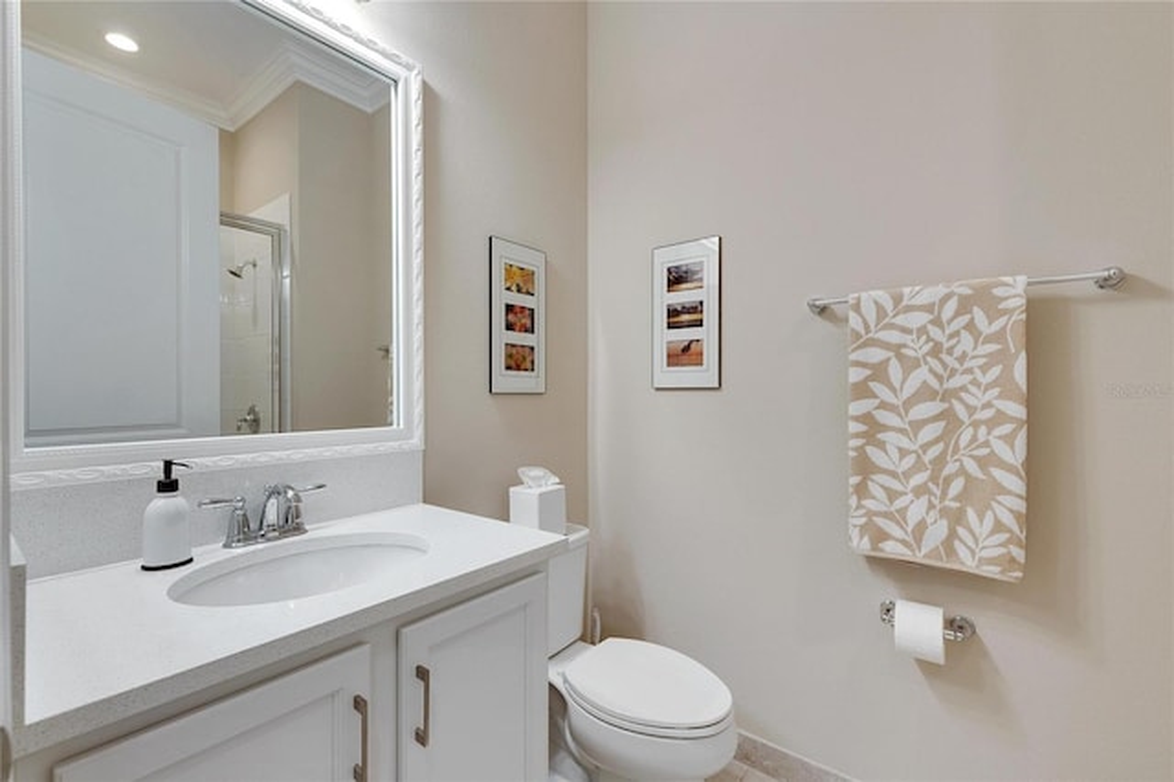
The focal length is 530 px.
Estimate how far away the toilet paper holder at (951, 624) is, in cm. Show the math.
Endpoints: (879, 611), (976, 632)
Actual span ≈ 25.0 cm
Span in the image = √((976 − 879)² + (632 − 611)²) = 99 px
Depth = focal length × actual span ÷ span in the image = 530 × 25.0 ÷ 99 = 133.8 cm
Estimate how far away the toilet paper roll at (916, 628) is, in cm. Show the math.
Endpoints: (919, 603), (919, 660)
Actual span ≈ 14.3 cm
Span in the image = 660 − 603 = 57 px
Depth = focal length × actual span ÷ span in the image = 530 × 14.3 ÷ 57 = 133.0 cm
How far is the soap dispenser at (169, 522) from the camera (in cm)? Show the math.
Endpoints: (167, 458), (167, 569)
Actual span ≈ 19.7 cm
Span in the image = 569 − 458 = 111 px
Depth = focal length × actual span ÷ span in the image = 530 × 19.7 ÷ 111 = 94.1 cm
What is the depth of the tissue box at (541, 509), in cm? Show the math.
Endpoints: (508, 509), (566, 509)
Actual span ≈ 17.4 cm
Span in the image = 566 − 508 = 58 px
Depth = focal length × actual span ÷ span in the image = 530 × 17.4 ÷ 58 = 159.0 cm
